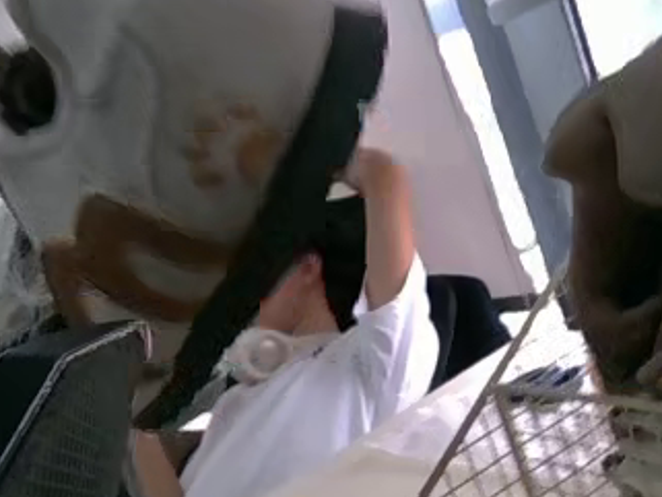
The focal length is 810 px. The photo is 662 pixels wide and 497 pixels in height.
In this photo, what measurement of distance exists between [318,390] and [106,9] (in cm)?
83.3

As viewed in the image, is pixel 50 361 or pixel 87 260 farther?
pixel 87 260

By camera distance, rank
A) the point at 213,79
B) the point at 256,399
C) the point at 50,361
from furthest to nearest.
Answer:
the point at 256,399 → the point at 213,79 → the point at 50,361

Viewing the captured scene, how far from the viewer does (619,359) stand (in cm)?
23.7

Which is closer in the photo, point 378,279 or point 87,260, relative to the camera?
point 87,260

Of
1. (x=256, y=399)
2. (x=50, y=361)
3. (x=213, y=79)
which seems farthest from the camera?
(x=256, y=399)

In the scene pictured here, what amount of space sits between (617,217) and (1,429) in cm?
18.7

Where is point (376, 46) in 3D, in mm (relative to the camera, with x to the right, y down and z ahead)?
(10, -43, 176)

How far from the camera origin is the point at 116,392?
0.304 ft

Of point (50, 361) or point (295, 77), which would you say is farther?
point (295, 77)

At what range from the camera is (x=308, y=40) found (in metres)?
0.172

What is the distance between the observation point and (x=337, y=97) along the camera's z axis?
0.173m

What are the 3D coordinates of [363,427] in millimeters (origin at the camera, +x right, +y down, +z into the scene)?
(40, 217, 959)

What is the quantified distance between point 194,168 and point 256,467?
31.83 inches

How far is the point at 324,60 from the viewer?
17.3 centimetres

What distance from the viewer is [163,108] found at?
16.8 centimetres

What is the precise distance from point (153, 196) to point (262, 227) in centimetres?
2.4

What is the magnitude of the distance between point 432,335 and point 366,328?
0.275ft

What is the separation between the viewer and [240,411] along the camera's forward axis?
3.128 ft

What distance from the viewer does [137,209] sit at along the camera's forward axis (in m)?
0.175

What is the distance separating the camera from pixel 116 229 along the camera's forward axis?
17.8 cm

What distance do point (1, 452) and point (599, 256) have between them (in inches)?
7.74

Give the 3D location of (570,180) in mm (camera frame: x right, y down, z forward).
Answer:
(67, -19, 225)
